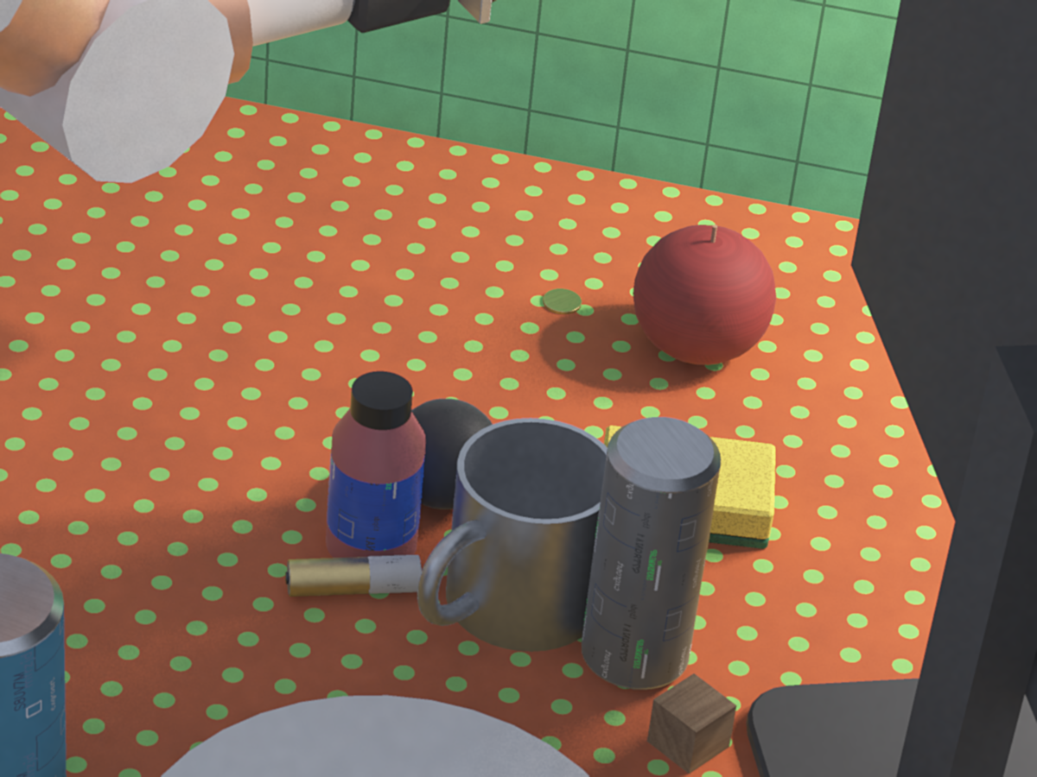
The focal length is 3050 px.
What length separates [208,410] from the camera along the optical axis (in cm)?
161.2

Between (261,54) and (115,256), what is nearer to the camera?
(115,256)

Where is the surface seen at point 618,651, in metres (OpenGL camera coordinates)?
(0.048, -0.126, -1.456)

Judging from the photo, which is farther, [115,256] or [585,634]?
[115,256]

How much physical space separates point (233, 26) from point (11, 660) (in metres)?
0.314

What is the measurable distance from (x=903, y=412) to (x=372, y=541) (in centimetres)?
32.6

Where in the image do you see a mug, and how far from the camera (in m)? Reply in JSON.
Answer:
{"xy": [512, 555], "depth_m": 1.451}

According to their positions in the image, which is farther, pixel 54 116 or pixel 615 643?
pixel 615 643

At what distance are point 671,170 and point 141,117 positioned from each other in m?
0.594

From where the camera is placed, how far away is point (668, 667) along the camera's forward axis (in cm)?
146.5

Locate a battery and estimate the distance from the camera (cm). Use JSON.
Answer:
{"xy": [353, 575], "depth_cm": 149.8}

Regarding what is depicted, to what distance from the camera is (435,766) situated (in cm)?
140.8

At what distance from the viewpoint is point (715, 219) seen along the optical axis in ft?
5.862

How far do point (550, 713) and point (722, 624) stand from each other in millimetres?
111

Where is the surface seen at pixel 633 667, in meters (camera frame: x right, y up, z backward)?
(0.055, -0.134, -1.459)

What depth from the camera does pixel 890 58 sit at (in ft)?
4.790

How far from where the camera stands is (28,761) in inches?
52.57

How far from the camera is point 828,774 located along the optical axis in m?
1.426

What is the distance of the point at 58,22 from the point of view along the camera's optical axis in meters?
1.306
